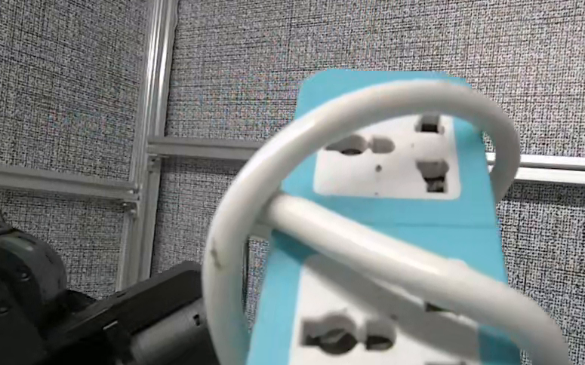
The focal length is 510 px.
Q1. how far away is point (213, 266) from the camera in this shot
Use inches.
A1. approx. 3.8 in

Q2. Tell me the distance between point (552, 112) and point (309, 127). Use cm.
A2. approx. 58.7 cm

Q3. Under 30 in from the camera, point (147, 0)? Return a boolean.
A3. false

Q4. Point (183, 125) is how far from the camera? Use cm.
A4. approx. 104.5 cm

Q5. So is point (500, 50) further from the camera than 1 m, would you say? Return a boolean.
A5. false

